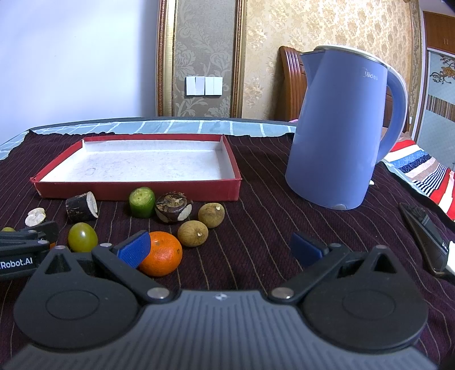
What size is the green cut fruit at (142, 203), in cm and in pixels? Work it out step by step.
True size ≈ 3.8 cm
Endpoints: (142, 187), (142, 218)
Size in the image = 218 - 187 = 31 px
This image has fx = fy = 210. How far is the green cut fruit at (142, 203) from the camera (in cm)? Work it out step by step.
Distance from the camera = focal length * true size / size in the image = 210 * 3.8 / 31 = 25.7 cm
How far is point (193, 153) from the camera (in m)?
0.418
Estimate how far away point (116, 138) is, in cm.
40.8
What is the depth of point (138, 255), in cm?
10.4
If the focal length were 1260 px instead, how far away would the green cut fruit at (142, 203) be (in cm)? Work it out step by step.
Distance from the camera = focal length * true size / size in the image = 1260 * 3.8 / 31 = 154.5 cm
